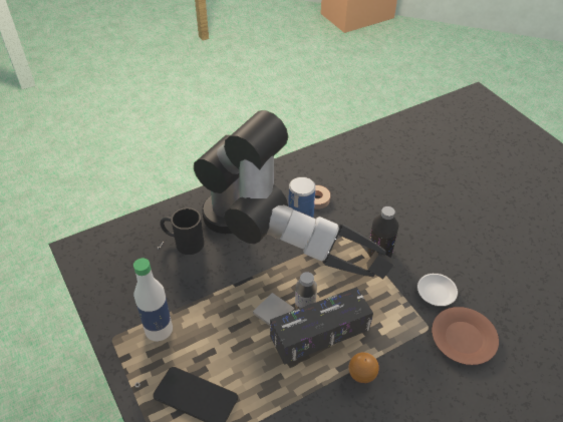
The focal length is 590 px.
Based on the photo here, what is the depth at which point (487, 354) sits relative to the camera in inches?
49.30

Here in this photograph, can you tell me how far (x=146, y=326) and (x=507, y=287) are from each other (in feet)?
2.754

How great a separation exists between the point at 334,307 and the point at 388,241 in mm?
228

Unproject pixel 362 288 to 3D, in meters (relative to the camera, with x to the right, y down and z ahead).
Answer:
(0.192, 0.183, 1.384)

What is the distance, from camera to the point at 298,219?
4.179ft

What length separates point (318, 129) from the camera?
2930 millimetres

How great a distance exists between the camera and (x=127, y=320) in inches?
52.04

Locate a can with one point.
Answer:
(302, 195)

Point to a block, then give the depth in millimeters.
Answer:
(379, 265), 1286 millimeters

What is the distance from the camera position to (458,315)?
1323 mm

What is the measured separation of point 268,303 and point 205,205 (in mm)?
328

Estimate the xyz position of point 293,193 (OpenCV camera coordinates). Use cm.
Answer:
(3.0, -4.1, 143.5)

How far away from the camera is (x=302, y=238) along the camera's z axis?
4.166 feet

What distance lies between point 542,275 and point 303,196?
2.015 ft

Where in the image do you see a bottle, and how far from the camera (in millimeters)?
[305,291], 1280 millimeters

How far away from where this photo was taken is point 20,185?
103.78 inches

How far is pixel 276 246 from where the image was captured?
1.473 m

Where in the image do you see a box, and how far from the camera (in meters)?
(320, 325), 1.232 meters
